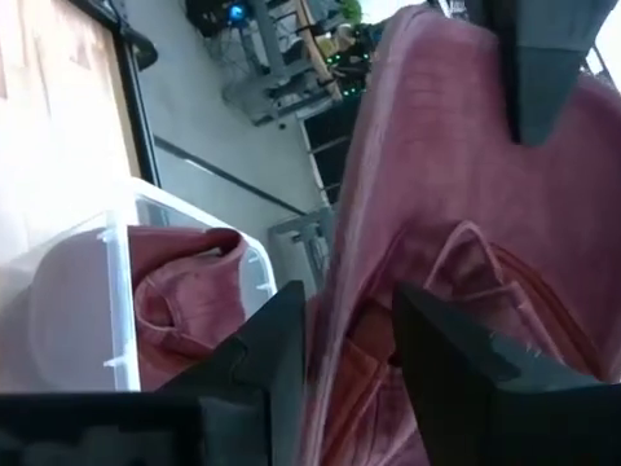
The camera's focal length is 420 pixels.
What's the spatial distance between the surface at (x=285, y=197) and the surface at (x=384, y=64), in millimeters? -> 3847
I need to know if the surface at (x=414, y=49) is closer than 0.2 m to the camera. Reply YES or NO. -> YES
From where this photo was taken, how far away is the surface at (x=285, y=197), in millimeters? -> 3949
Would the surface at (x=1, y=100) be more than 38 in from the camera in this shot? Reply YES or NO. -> NO
